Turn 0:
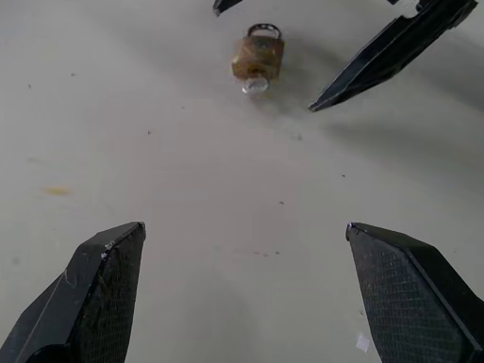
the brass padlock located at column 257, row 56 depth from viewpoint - 19.2 centimetres.
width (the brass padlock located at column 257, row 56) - 2.5 centimetres.
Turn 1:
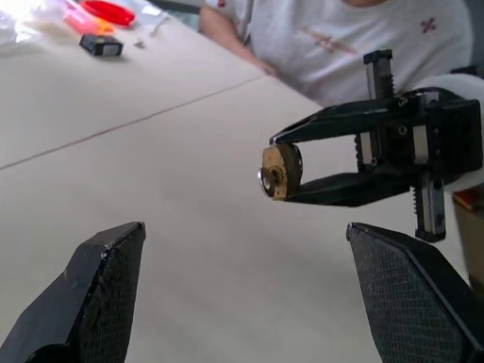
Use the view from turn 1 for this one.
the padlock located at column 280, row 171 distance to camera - 17.7 centimetres.
